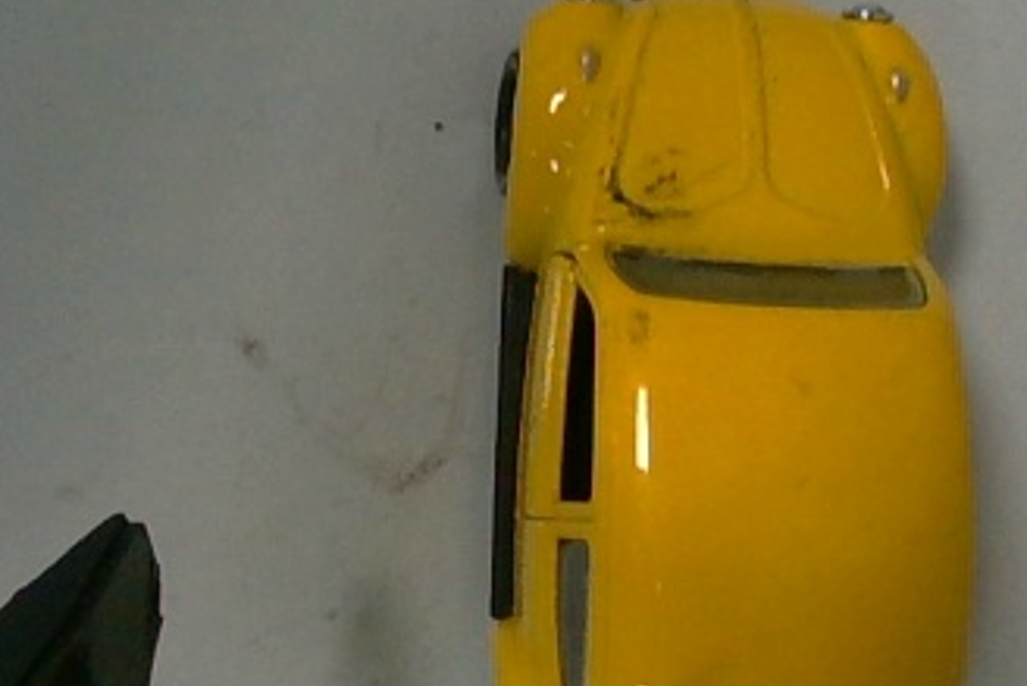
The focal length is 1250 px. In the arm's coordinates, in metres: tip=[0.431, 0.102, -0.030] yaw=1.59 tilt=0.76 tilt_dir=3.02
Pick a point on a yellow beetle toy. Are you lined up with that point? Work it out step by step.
Yellow beetle toy: at (740, 487)
Where the gripper would land if it went straight down: (596, 526)
Error right in the picture ≈ 0.011 m
Error up in the picture ≈ 0.004 m
Picture right, in the arm's axes = (cos(yaw), sin(yaw)) = (cos(1.59), sin(1.59)) = (-0.019, 1.000)
Picture up, in the arm's axes = (-sin(yaw), cos(yaw)) = (-1.000, -0.019)
Move = error right * picture right + error up * picture up = 0.011 * (-0.019, 1.000) + 0.004 * (-1.000, -0.019) = (-0.004, 0.011) m
Target = tip + move = (0.431, 0.102) + (-0.004, 0.011) = (0.427, 0.113) m
Distance to move = sqrt((-0.004)^2 + 0.011^2) = 0.012 m
Lined up (within 0.02 m)? 0.012 < 0.02, so yes
